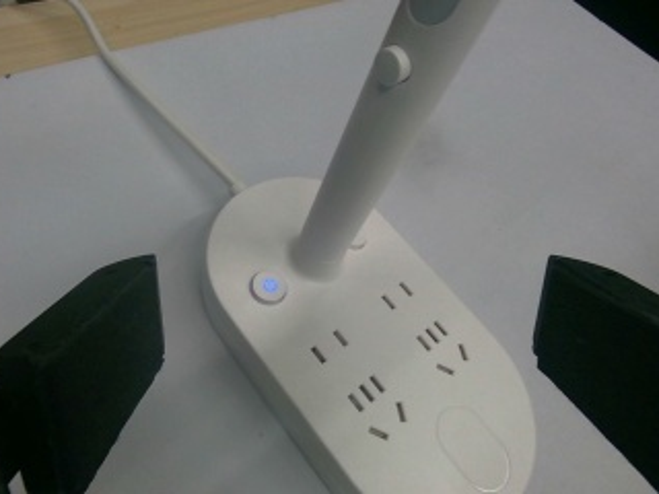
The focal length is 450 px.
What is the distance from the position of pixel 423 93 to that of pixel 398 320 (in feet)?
0.368

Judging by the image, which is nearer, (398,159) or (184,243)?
(398,159)

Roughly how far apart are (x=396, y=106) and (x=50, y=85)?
23.2cm

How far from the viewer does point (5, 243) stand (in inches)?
7.89

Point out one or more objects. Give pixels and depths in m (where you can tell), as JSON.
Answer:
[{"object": "lamp stem", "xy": [363, 134], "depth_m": 0.138}, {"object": "white cord", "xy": [167, 122]}]

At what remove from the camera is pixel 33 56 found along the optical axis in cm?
28.7

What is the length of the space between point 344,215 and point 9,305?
0.498ft

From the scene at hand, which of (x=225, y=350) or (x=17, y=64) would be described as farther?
(x=17, y=64)

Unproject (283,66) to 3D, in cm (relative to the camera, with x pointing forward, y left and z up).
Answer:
(32.4, 3.4, 13.2)

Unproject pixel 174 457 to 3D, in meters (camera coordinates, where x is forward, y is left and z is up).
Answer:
(0.177, 0.063, -0.085)

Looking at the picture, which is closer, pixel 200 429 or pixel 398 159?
pixel 398 159

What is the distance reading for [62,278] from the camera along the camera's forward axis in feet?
0.656

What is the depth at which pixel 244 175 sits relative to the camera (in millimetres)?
262

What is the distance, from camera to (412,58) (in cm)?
11.4

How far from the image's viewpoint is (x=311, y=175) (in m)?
0.277

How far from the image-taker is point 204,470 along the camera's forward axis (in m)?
0.178

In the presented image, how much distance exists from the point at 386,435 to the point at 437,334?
54 mm

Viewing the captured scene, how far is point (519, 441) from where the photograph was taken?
0.192 m
